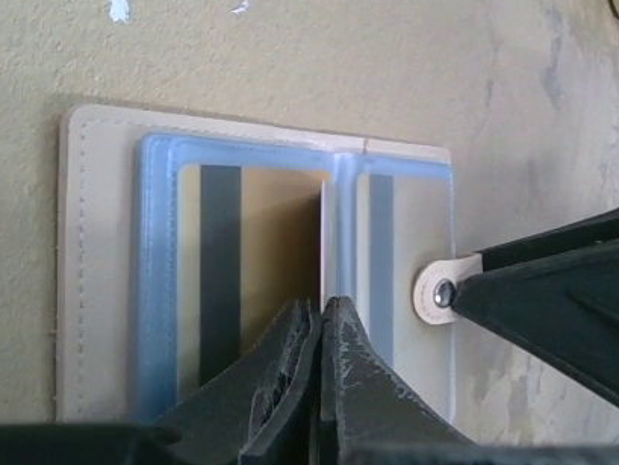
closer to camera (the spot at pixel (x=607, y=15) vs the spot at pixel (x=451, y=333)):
The spot at pixel (x=451, y=333).
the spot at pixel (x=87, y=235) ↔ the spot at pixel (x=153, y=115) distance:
3.0cm.
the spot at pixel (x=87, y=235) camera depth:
13.3cm.
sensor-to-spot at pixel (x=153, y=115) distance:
14.5cm.
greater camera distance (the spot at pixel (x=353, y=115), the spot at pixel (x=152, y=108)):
The spot at pixel (x=353, y=115).
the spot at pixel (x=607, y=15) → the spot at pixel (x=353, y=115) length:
31.3cm.
